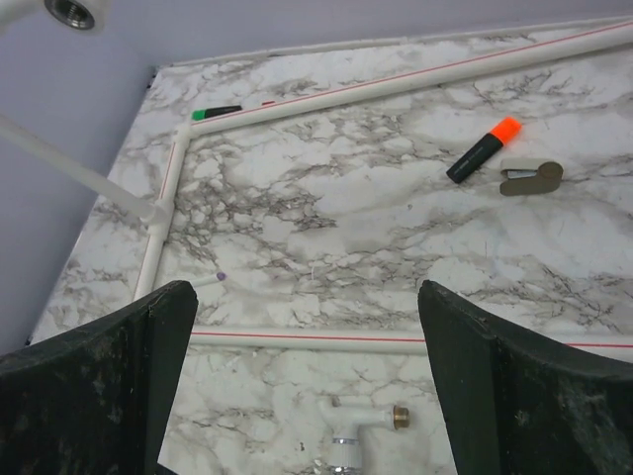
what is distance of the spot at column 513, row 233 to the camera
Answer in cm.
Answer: It's 45.3 cm away.
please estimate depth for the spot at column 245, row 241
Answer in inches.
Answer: 23.8 in, roughly.
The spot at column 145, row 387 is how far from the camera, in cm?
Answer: Estimated at 10.9 cm.
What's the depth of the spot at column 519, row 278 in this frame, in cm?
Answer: It's about 43.3 cm away.
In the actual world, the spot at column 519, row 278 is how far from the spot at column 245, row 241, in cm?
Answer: About 38.2 cm, straight-line.
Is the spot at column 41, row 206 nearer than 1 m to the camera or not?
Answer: yes
